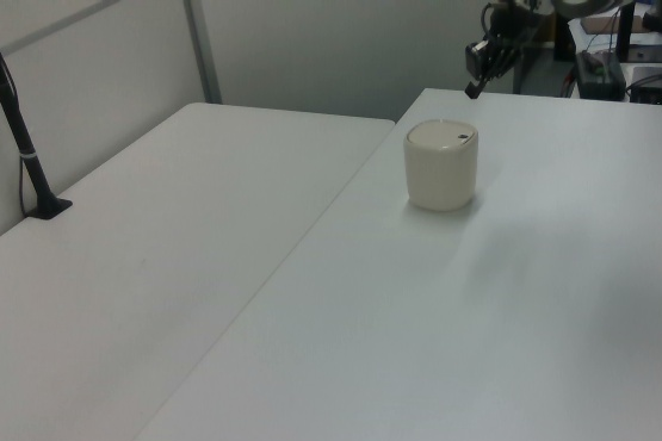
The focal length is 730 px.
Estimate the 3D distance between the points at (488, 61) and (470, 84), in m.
0.06
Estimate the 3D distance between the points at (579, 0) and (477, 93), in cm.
30.0
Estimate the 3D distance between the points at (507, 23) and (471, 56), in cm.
7.3
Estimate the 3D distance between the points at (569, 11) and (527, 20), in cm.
14.2
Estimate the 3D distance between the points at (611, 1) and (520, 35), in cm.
19.6
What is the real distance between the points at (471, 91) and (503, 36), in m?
0.12
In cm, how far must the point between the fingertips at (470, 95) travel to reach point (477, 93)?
1.7
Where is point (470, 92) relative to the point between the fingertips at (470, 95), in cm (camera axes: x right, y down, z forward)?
-0.2, -0.1, -1.9
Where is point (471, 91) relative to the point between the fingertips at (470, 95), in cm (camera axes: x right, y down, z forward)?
-0.1, -0.2, -2.2
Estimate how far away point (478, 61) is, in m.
1.14
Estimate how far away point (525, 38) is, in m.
1.12
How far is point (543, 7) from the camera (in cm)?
107.6
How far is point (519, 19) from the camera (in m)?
1.10
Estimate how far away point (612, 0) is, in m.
0.94
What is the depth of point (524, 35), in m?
1.11
